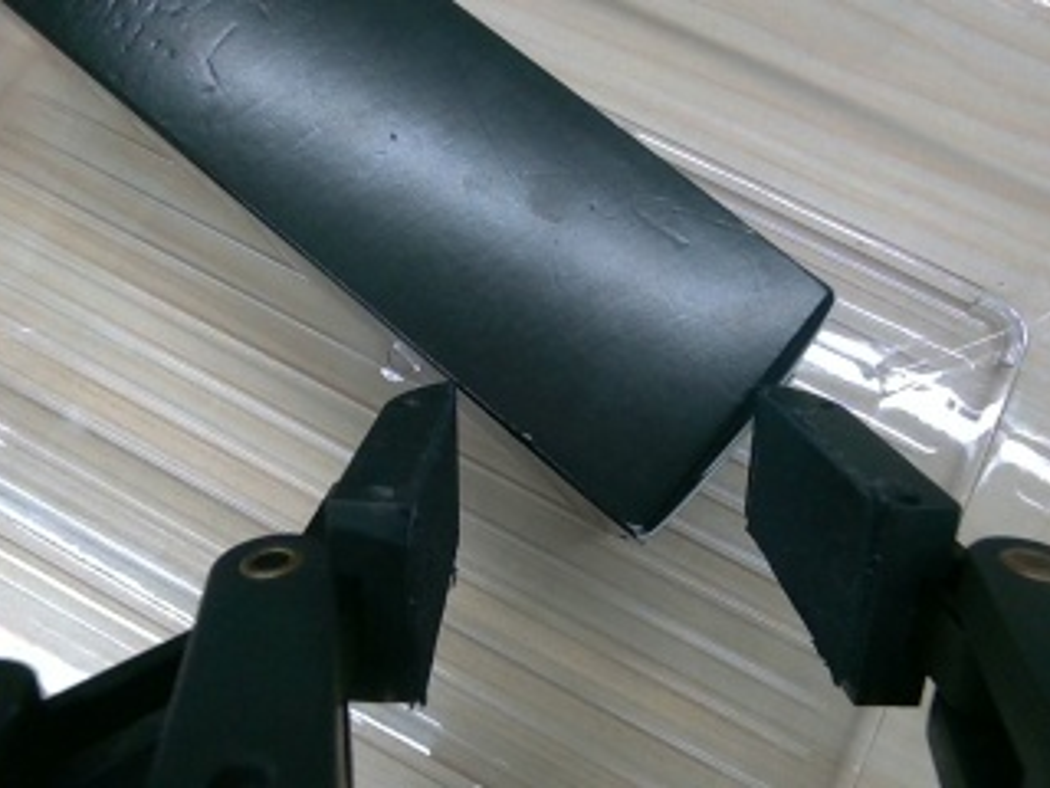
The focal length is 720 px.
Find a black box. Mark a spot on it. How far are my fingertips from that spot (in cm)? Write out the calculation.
Where the fingertips would meet: at (599, 435), depth ~ 11.2 cm
Black box: at (477, 215), depth ~ 11.5 cm
Forward = object depth - fingertip depth = 11.5 - 11.2 = 0.3 cm
Right of the fingertips ~ -1.9 cm
Down from the fingertips ~ -3.5 cm
Total distance = sqrt(forward**2 + right**2 + down**2) = sqrt(0.3**2 + (-1.9)**2 + (-3.5)**2) = 4.0 cm
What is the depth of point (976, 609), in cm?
6.5
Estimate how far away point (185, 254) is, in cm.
17.2
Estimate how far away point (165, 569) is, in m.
0.158
